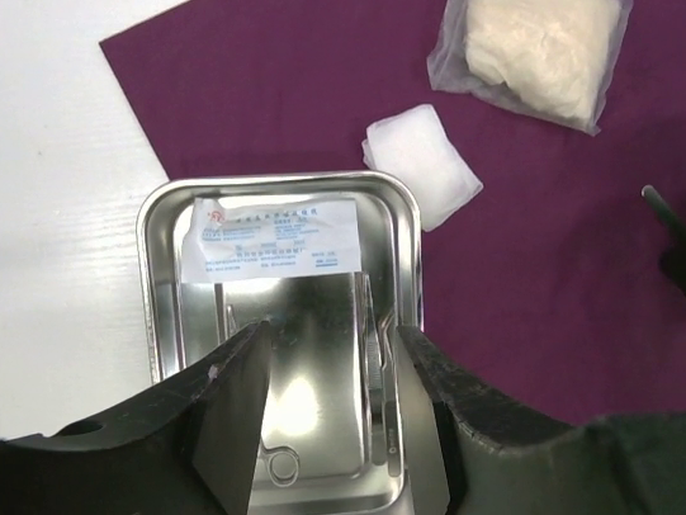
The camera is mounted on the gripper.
So how far away from us is the spot at 334,156 in this picture? Roughly is fine.
Answer:
0.32m
Which of the spot at 639,93 and the spot at 647,449 is at the front, depth-wise?
Answer:
the spot at 647,449
So how far away from us is the spot at 14,26 in this picture? Roughly is fine.
Answer:
0.30m
